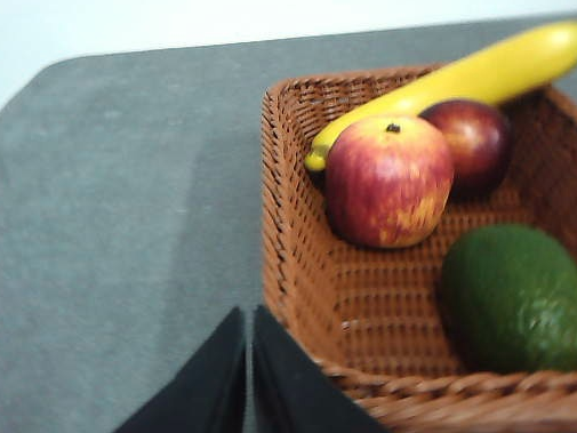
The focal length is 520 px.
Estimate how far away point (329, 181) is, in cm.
29.7
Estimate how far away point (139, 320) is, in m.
0.284
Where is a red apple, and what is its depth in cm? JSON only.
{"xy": [390, 170], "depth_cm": 26.8}
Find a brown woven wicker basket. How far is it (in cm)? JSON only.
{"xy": [359, 307], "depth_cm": 27.0}
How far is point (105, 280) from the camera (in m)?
0.313
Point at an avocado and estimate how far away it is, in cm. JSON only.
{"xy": [521, 310], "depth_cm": 19.8}
